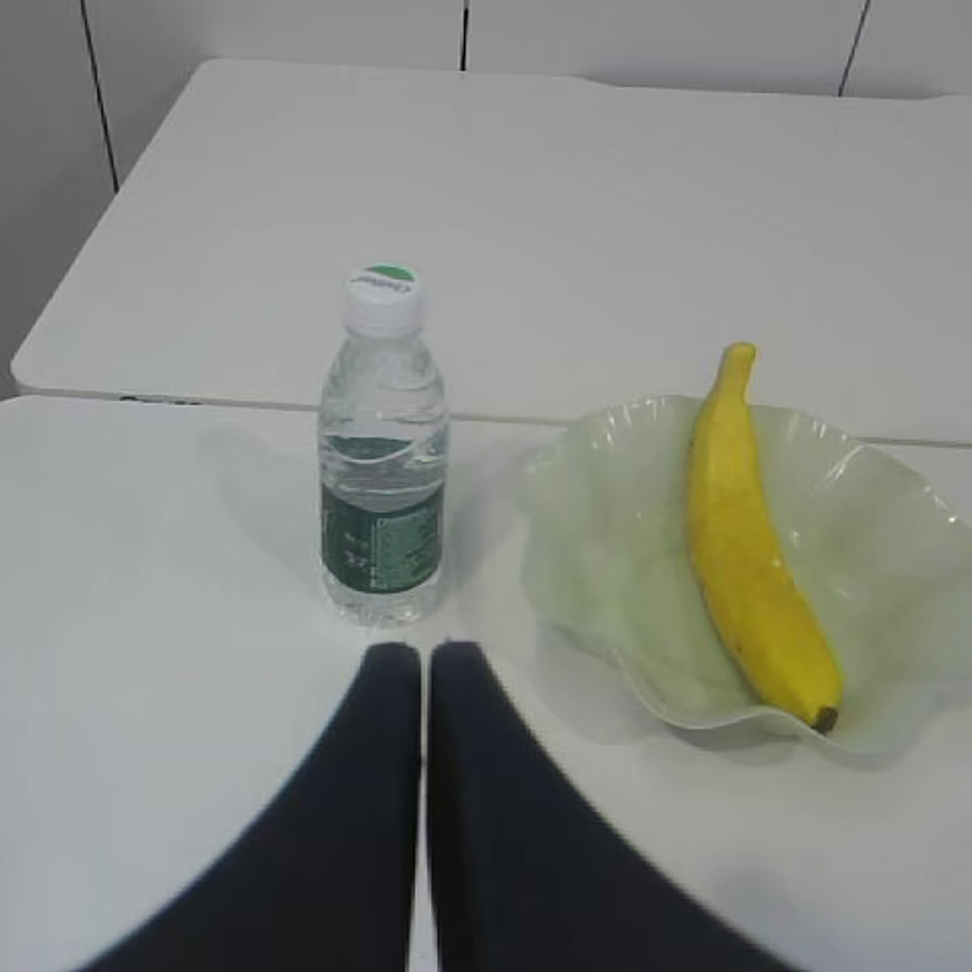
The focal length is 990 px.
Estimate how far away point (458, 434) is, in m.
0.599
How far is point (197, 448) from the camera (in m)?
0.578
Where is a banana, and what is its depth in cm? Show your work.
Position in the image: (750, 547)
Opposite edges: (691, 562), (781, 538)
Size in the image = sqrt((781 - 691)^2 + (562 - 538)^2) = 93 px
True size: about 4.3 cm
Distance = focal length * true size / size in the image = 990 * 4.3 / 93 = 45.8 cm
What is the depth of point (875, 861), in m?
0.395
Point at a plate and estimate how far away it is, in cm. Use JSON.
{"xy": [940, 608], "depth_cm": 44.3}
